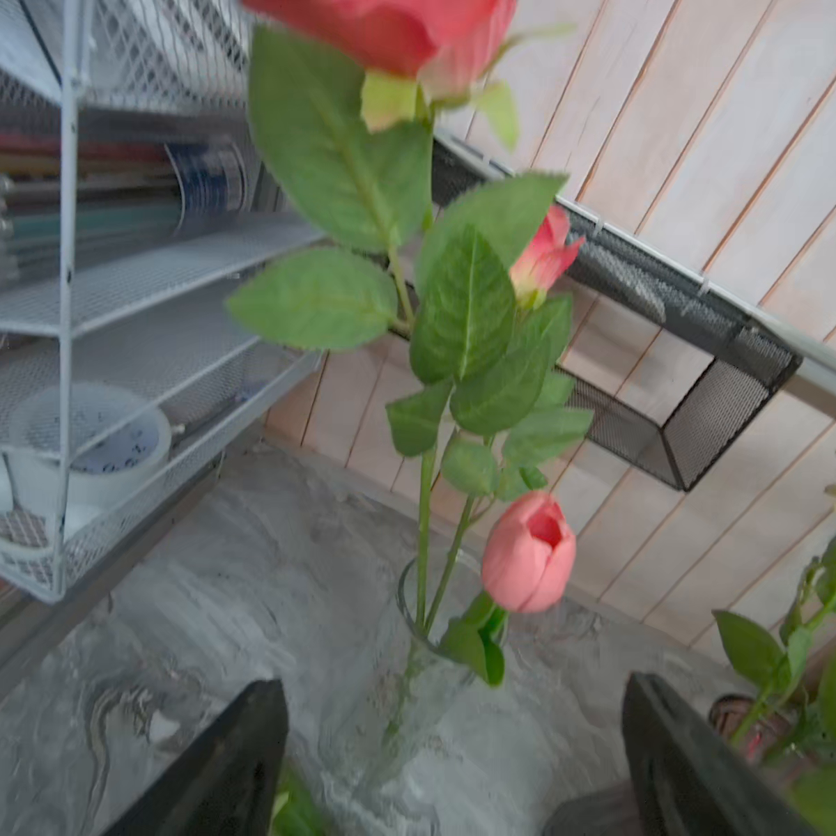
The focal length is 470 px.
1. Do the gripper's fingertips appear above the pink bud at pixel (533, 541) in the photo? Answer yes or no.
No.
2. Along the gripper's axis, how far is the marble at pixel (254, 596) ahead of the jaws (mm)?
Approx. 269 mm.
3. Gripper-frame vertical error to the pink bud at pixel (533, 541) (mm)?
23 mm down.
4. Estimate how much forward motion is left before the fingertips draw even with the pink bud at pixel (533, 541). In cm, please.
About 7.2 cm.
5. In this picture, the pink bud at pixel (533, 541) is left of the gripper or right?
Right.
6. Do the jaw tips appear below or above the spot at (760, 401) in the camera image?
Below.
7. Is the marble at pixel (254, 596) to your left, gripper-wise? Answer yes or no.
yes
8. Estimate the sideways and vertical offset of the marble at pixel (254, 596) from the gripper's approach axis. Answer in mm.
190 mm left, then 249 mm down.
